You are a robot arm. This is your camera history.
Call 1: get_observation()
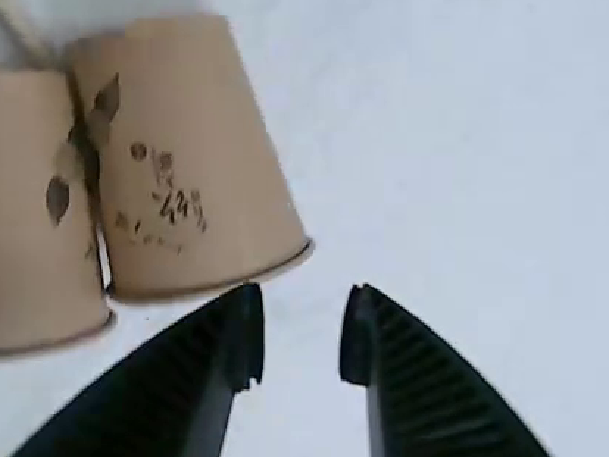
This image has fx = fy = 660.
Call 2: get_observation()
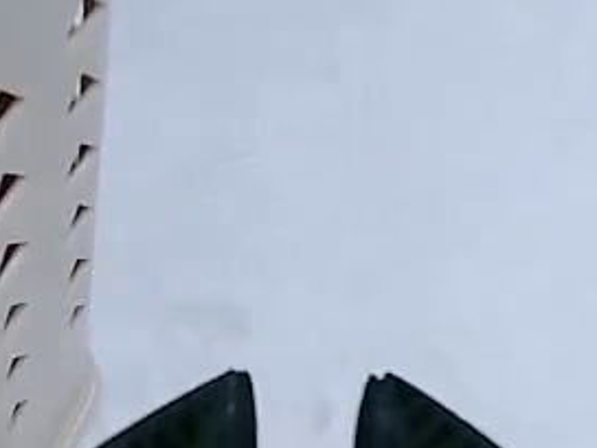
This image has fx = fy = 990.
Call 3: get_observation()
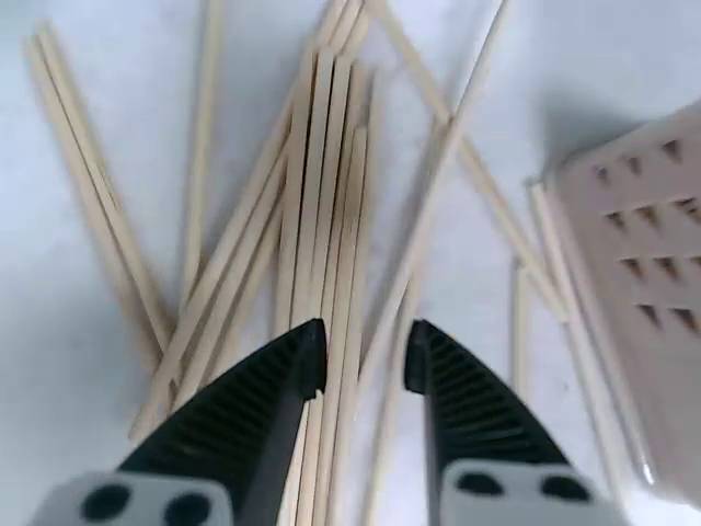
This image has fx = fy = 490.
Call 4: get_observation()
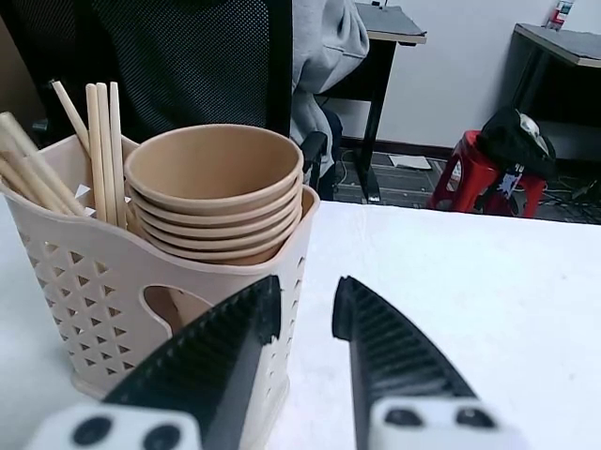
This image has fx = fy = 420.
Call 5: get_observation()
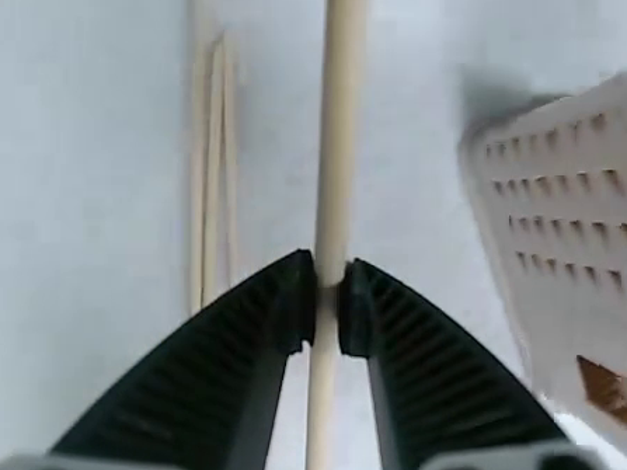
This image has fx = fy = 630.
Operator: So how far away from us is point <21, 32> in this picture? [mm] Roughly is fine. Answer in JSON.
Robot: {"value_mm": 282}
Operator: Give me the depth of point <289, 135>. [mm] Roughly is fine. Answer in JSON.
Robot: {"value_mm": 290}
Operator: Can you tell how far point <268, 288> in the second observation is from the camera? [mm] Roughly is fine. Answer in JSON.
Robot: {"value_mm": 292}
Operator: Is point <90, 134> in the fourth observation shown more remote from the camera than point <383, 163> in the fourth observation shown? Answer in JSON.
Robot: {"value": false}
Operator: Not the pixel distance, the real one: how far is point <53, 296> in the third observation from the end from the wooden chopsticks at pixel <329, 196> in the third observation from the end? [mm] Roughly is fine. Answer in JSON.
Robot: {"value_mm": 99}
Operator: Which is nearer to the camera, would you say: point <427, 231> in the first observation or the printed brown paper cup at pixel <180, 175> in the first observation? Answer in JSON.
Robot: {"value": "printed brown paper cup at pixel <180, 175> in the first observation"}
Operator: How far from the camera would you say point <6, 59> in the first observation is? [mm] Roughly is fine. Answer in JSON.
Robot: {"value_mm": 238}
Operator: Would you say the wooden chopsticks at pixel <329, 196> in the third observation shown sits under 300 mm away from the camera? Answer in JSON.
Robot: {"value": true}
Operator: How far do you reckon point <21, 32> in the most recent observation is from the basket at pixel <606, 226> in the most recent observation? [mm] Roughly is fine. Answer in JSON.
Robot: {"value_mm": 250}
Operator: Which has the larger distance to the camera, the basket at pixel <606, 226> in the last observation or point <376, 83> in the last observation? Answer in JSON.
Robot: {"value": "point <376, 83> in the last observation"}
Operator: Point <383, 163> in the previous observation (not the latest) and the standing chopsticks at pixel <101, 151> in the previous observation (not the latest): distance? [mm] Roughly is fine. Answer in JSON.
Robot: {"value_mm": 2157}
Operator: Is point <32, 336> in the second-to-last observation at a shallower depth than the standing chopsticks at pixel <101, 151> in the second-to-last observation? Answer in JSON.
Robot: {"value": false}
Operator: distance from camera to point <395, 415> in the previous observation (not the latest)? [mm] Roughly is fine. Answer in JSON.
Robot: {"value_mm": 73}
